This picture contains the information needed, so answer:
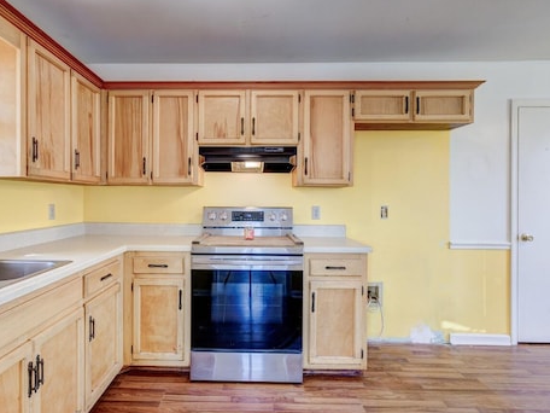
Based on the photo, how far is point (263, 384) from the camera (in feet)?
7.81

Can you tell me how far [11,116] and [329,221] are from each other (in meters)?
2.41

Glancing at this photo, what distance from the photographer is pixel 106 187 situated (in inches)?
117

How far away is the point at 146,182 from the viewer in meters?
2.68

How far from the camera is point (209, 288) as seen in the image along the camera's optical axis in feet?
7.79

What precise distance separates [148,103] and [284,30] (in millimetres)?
1165

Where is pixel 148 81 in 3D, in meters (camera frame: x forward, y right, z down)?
(2.77, -1.05, -1.04)

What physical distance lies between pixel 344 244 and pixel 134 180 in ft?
5.63

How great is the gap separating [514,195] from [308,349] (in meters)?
2.24

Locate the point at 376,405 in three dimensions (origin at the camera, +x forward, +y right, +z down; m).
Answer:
(2.20, 0.62, 1.24)

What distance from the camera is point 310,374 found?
2.52 metres

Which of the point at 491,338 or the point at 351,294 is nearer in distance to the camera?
the point at 351,294

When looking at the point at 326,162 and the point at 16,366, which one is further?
the point at 326,162

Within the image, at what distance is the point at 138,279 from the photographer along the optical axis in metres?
2.38

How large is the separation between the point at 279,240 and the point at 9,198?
186cm

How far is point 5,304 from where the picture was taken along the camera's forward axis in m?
1.20

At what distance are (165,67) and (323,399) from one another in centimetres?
291

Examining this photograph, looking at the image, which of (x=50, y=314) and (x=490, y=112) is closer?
(x=50, y=314)

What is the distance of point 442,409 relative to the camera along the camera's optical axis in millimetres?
2187

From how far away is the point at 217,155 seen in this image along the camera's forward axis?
270 centimetres

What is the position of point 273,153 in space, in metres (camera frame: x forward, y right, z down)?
(2.74, -0.02, -0.42)

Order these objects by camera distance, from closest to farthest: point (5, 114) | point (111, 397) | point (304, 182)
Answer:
1. point (5, 114)
2. point (111, 397)
3. point (304, 182)

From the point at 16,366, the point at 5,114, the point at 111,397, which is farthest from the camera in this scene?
the point at 111,397
